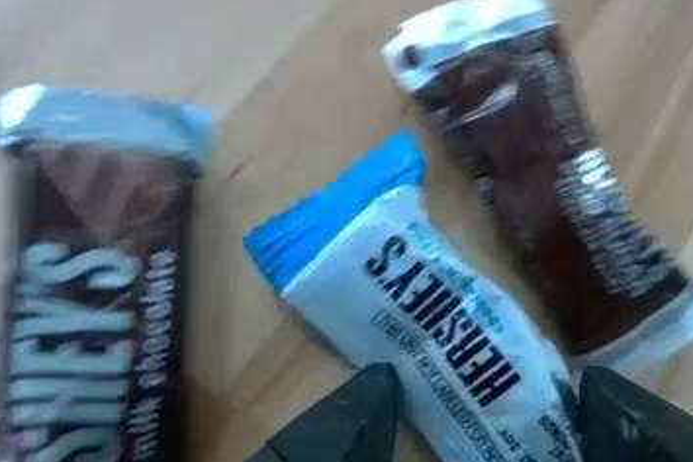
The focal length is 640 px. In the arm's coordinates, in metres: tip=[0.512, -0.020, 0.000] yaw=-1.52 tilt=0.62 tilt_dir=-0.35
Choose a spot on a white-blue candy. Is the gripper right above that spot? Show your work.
White-blue candy: pixel (461, 372)
Going straight down, the gripper lands at: (493, 399)
Error right in the picture ≈ -0.008 m
Error up in the picture ≈ 0.003 m
Picture right, in the arm's axes = (cos(yaw), sin(yaw)) = (cos(-1.52), sin(-1.52)) = (0.051, -0.999)
Picture up, in the arm's axes = (-sin(yaw), cos(yaw)) = (0.999, 0.051)
Move = error right × picture right + error up × picture up = -0.008 × (0.051, -0.999) + 0.003 × (0.999, 0.051) = (0.003, 0.008) m
New position = tip + move = (0.512, -0.020) + (0.003, 0.008) = (0.515, -0.012) m
Distance to move = √(0.003² + 0.008²) = 0.009 m
Lined up (within 0.02 m)? 0.009 < 0.02, so yes
